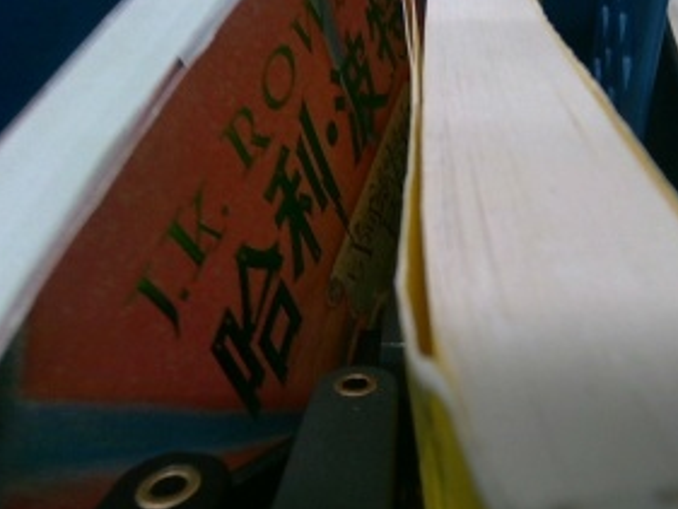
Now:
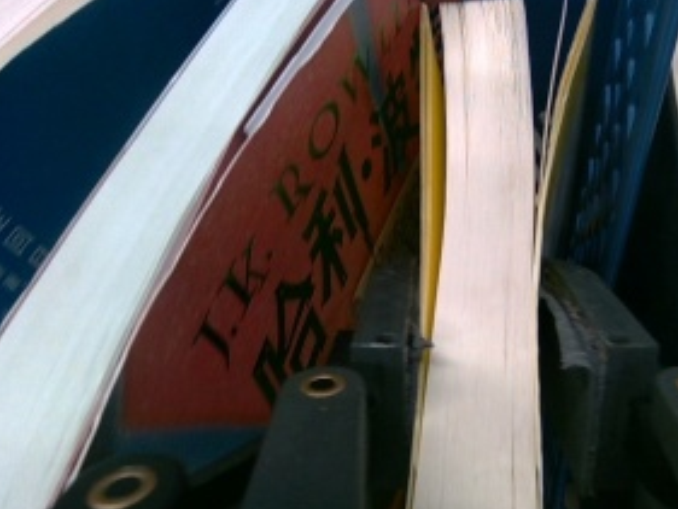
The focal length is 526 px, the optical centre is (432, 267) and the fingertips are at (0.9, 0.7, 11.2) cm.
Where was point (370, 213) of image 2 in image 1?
[341, 184]
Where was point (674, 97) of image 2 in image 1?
[673, 41]
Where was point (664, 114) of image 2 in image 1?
[665, 59]
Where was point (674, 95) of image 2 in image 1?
[673, 39]
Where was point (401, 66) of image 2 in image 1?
[359, 26]
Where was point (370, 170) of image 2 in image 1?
[336, 135]
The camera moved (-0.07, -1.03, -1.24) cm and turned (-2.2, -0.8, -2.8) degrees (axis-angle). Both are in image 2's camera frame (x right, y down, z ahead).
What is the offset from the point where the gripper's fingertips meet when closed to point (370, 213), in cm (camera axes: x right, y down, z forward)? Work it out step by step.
Same point in image 1: (341, 184)
Lens distortion: small
With the camera's turn undone = (341, 184) rotated by (2.2, 0.8, 2.8) degrees = (353, 159)
Disparity in y = 159 - 213 = -54 px
Pixels from centre = 159 - 267 = -108 px
Depth = (focal length * move down - pixels from centre * move ahead) / disparity = (526 * (-1.03) - (-108) * (-1.24)) / (-54) = (-541.78 - 133.92) / (-54) = -675.7 / (-54) = 12.5 cm
Right of the camera = (x - centre x) * depth / focal length = (370 - 432) * 12.5 / 526 = -1.5 cm
Down from the camera = (y - centre y) * depth / focal length = (213 - 267) * 12.5 / 526 = -1.3 cm
Offset = (right, down, depth) - fingertips = (-1.5, -1.3, 12.5) - (0.9, 0.7, 11.2) = (-2.4, -2.0, 1.3) cm
Between the fingers? no
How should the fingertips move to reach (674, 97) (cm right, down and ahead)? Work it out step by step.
Same point in image 1: (673, 41)
Lens distortion: small
With the camera's turn undone = (673, 41) rotated by (2.2, 0.8, 2.8) degrees = (698, 28)
Disparity in y = 28 - 97 = -69 px
Pixels from centre = 28 - 267 = -239 px
Depth = (focal length * move down - pixels from centre * move ahead) / disparity = (526 * (-1.03) - (-239) * (-1.24)) / (-69) = (-541.78 - 296.36) / (-69) = -838.14 / (-69) = 12.1 cm
Right of the camera = (x - centre x) * depth / focal length = (674 - 432) * 12.1 / 526 = 5.6 cm
Down from the camera = (y - centre y) * depth / focal length = (97 - 267) * 12.1 / 526 = -3.9 cm
Offset = (right, down, depth) - fingertips = (5.6, -3.9, 12.1) - (0.9, 0.7, 11.2) = (4.7, -4.6, 0.9) cm
Between the fingers? no
